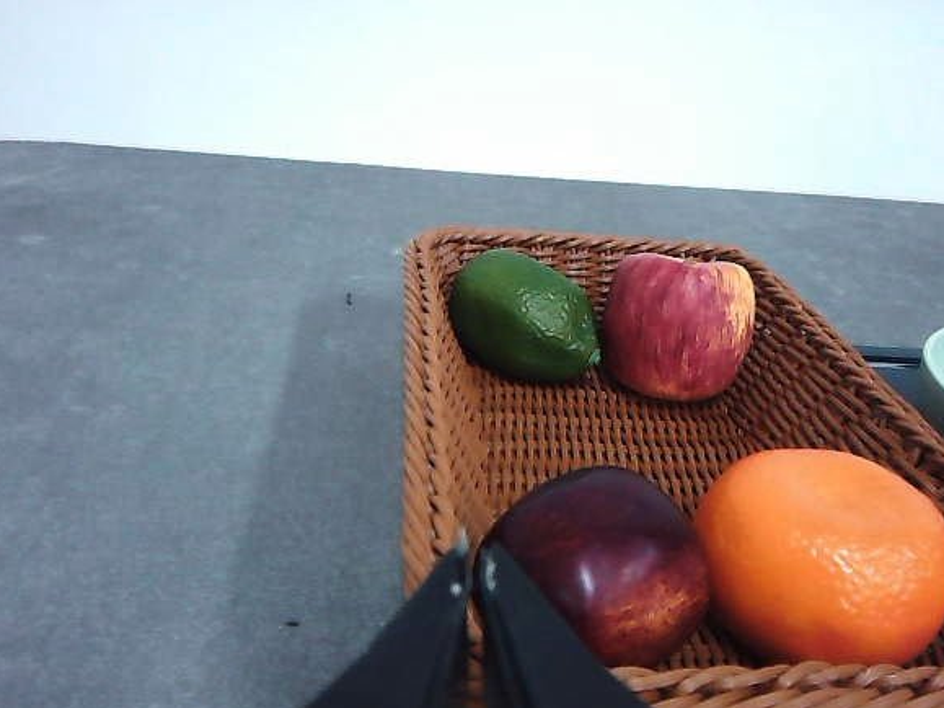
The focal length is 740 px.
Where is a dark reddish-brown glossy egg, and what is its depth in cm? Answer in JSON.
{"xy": [600, 563], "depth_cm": 19.9}
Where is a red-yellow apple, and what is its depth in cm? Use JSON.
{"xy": [677, 323], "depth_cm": 33.6}
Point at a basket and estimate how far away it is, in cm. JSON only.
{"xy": [511, 431], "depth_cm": 34.3}
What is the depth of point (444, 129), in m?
0.689
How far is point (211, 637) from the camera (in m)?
0.248
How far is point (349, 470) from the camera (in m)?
0.326
